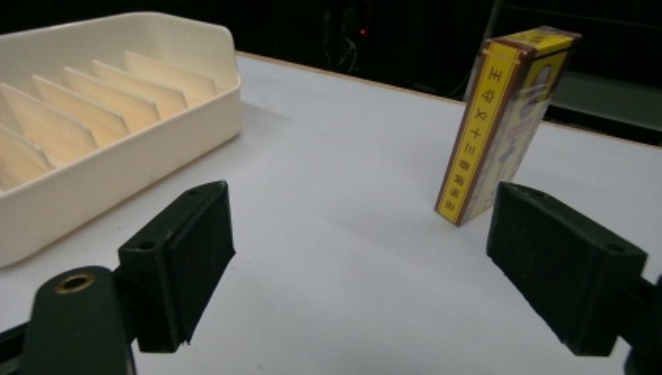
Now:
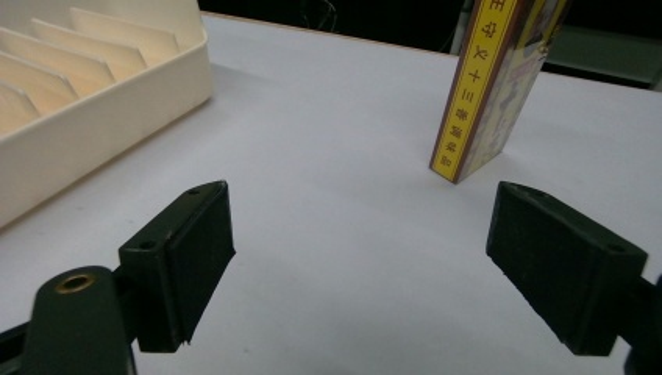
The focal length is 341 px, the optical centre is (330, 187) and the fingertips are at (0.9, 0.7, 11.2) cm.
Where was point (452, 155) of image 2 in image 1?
[455, 200]
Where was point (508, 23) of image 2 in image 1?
[504, 92]
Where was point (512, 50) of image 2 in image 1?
[509, 113]
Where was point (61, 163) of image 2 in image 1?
[109, 188]
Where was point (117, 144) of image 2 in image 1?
[155, 172]
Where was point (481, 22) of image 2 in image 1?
[481, 89]
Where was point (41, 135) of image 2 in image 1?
[98, 164]
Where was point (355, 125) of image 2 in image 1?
[367, 167]
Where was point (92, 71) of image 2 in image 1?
[143, 109]
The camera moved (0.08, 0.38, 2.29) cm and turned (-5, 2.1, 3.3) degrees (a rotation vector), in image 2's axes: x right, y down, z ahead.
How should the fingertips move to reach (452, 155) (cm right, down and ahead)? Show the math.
In image 1: (455, 200)
Lens distortion: small
Corrected for the turn = (455, 200) rotated by (5, -2.1, -3.3) degrees = (441, 163)
Shift in x = 441 - 452 = -11 px
Pixels from centre = 441 - 330 = 111 px
Depth = (focal length · move right - pixels from centre · move ahead) / shift = (341 · 0.08 - 111 · 2.29) / (-11) = (27.28 - 254.19) / (-11) = -226.91 / (-11) = 20.6 cm
Right of the camera = (x - centre x) · depth / focal length = (452 - 330) · 20.6 / 341 = 7.4 cm
Down from the camera = (y - centre y) · depth / focal length = (155 - 187) · 20.6 / 341 = -1.9 cm
From the fingertips = (right, down, depth) - fingertips = (7.4, -1.9, 20.6) - (0.9, 0.7, 11.2) = (6.5, -2.6, 9.4) cm
Is that point where the fingertips would close? no
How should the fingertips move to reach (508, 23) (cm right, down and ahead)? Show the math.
In image 1: (504, 92)
Lens distortion: small
Corrected for the turn = (504, 92) rotated by (5, -2.1, -3.3) degrees = (487, 51)
Shift in y = 51 - 23 = 28 px
Pixels from centre = 51 - 187 = -136 px
Depth = (focal length · move down - pixels from centre · move ahead) / shift = (341 · 0.38 - (-136) · 2.29) / 28 = (129.58 - (-311.44)) / 28 = 441.02 / 28 = 15.8 cm
Right of the camera ≈ 8.4 cm
Down from the camera ≈ -7.7 cm
From the fingertips = (right, down, depth) - fingertips = (8.4, -7.7, 15.8) - (0.9, 0.7, 11.2) = (7.5, -8.4, 4.6) cm
Is that point where the fingertips would close? no
